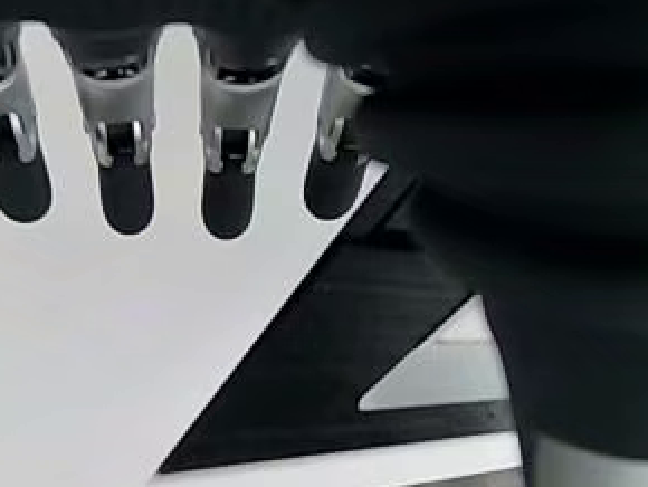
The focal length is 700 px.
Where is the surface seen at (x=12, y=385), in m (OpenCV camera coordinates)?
(-0.175, 0.077, 0.365)

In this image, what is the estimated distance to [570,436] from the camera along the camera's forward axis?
0.252 ft

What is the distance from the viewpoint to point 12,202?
0.154 m

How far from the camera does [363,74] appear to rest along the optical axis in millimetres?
75

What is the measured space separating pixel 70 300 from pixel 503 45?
31.8cm

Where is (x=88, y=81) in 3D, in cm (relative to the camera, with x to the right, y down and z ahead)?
(-4.7, -3.1, 14.1)

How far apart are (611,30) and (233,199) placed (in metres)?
0.134

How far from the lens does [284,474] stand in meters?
0.637

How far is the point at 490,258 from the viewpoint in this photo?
71 millimetres

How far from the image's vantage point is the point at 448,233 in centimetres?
7.5

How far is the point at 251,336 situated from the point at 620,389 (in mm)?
376

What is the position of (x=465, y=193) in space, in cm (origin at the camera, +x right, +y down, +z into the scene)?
(1.3, -0.4, 7.1)

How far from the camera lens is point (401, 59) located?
67 mm

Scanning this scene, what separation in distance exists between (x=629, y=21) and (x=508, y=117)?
1.0 cm

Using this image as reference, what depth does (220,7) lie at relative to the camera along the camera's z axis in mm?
84

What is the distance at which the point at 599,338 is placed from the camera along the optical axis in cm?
6.9
